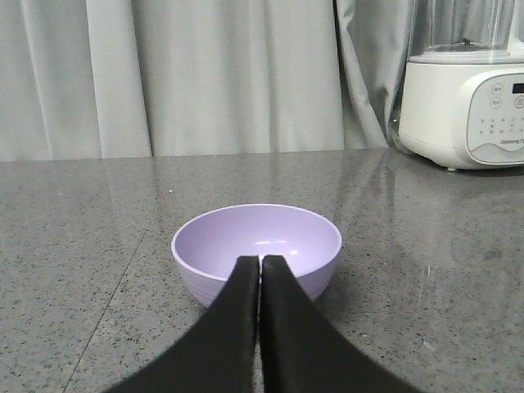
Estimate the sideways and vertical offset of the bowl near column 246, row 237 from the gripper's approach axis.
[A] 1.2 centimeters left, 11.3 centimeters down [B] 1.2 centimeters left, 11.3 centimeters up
A
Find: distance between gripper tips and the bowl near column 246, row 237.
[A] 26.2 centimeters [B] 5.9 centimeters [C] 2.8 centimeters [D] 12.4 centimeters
A
